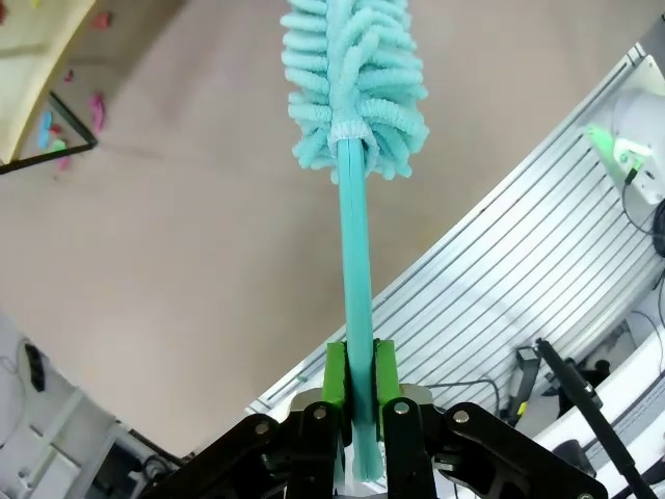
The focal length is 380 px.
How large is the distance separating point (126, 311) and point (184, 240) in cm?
15.5

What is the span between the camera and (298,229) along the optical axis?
437 mm

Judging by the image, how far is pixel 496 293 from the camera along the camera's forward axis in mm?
627

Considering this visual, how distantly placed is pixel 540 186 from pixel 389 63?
534 millimetres

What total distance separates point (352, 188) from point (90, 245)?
469 mm

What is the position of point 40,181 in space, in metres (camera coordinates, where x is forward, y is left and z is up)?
(0.407, 0.421, 0.106)

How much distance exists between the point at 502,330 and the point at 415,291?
0.20 m

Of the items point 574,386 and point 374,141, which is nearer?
point 374,141

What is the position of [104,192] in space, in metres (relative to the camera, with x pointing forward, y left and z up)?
(0.417, 0.300, 0.082)

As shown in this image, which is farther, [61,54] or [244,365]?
[244,365]

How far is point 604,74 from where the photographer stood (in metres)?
0.36

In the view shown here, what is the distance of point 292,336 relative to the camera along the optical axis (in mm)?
490

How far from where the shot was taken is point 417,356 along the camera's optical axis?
67.0 centimetres

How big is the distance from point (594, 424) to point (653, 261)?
1.533 feet

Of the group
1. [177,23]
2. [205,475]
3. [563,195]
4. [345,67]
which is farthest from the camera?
[563,195]

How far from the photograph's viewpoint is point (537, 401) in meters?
0.70

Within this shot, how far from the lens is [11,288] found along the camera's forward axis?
46.9cm

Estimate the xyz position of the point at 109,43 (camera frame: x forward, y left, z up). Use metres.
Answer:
(0.348, 0.279, 0.260)

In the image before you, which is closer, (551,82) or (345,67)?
(345,67)

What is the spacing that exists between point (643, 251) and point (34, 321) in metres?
1.16

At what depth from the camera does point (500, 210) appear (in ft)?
1.88

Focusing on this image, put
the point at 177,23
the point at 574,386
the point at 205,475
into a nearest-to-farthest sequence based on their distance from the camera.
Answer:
1. the point at 205,475
2. the point at 177,23
3. the point at 574,386

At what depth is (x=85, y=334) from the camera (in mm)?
498
